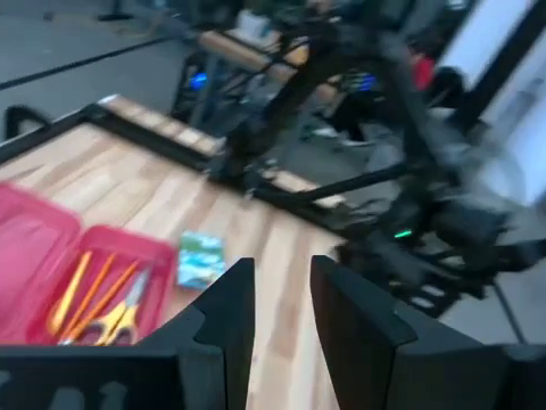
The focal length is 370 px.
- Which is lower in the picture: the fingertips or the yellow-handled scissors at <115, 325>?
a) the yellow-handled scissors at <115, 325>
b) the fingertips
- a) the yellow-handled scissors at <115, 325>
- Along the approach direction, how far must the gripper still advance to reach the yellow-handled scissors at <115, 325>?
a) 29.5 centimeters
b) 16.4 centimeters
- a) 29.5 centimeters
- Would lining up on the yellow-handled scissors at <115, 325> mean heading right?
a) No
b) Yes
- a) No
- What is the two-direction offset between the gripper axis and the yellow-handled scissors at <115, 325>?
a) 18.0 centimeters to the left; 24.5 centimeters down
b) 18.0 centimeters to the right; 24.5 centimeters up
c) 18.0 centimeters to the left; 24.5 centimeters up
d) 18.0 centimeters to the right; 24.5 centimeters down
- a) 18.0 centimeters to the left; 24.5 centimeters down
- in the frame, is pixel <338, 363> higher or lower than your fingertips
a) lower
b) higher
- a) lower
